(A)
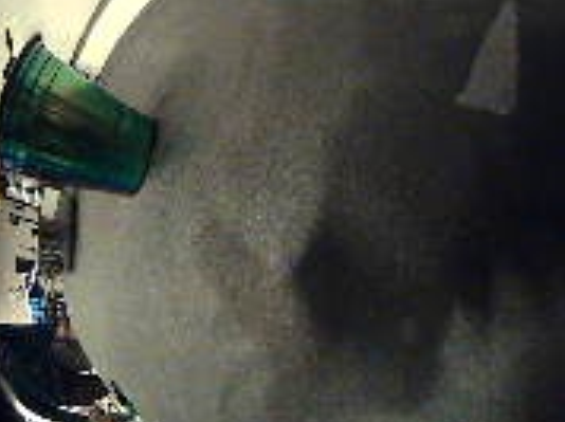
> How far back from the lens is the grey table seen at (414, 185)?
About 7.4 cm.
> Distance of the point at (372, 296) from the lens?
About 7.9 cm.
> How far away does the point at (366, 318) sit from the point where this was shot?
About 7.9 cm.
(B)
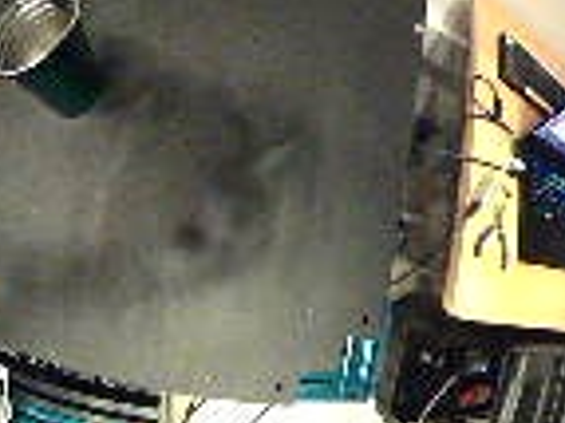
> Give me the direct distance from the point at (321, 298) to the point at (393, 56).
About 39.3 cm.
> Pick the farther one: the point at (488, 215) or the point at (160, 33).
The point at (488, 215).
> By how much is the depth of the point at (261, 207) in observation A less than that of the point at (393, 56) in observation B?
32.6 cm.
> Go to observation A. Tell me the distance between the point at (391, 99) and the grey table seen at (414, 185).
About 3.8 cm.
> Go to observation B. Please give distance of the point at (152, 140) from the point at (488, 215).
About 52.1 cm.
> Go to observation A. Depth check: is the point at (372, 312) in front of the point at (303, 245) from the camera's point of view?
Yes.
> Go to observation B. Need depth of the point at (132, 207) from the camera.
About 32.2 cm.
